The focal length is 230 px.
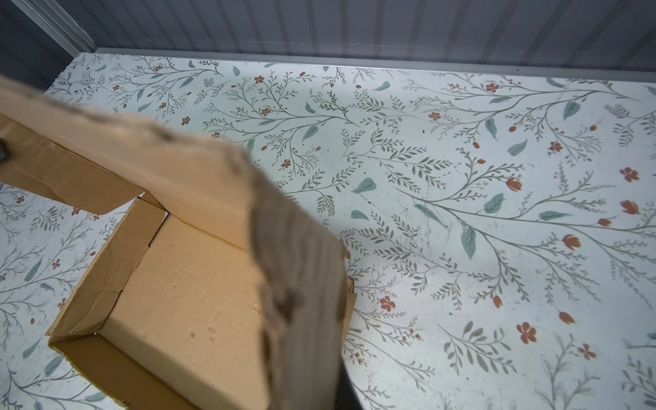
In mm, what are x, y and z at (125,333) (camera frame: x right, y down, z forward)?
(-232, 154, 282)

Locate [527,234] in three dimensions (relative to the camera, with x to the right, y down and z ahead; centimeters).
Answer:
(23.1, 3.6, 25.1)

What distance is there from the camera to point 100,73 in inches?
19.76

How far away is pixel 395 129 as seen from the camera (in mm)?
330

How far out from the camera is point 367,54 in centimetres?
41.5

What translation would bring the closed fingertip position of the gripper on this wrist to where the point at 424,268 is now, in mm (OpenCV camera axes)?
(121, 21, 160)

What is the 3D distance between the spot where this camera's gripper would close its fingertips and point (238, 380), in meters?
0.217

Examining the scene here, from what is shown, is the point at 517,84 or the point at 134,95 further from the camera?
the point at 134,95

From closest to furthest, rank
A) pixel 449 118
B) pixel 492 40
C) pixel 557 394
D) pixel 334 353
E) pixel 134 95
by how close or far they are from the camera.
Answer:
pixel 334 353, pixel 557 394, pixel 449 118, pixel 492 40, pixel 134 95

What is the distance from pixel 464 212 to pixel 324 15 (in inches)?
14.03

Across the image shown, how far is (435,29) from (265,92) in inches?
11.16

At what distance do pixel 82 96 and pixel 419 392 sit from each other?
74.2 cm

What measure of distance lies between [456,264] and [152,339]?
1.184 feet

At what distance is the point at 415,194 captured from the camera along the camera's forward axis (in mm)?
288

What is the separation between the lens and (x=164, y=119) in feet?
1.359

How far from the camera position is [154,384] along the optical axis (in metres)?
0.248

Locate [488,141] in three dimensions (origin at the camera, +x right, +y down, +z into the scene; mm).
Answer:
(224, -70, 299)

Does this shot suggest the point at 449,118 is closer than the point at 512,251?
No

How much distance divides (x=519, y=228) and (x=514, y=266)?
4.1cm

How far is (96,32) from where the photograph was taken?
0.548 metres

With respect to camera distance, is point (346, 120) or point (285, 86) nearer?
point (346, 120)

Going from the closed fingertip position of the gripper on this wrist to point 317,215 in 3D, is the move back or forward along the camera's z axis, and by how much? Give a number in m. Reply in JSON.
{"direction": "forward", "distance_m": 0.204}

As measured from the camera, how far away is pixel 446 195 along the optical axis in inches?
11.08

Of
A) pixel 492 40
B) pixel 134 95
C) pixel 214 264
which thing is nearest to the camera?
pixel 214 264

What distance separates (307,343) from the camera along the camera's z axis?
67 millimetres

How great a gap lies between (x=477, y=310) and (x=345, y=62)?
395 millimetres

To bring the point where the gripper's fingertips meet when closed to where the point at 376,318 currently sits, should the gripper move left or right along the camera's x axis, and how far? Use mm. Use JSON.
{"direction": "right", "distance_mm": 65}
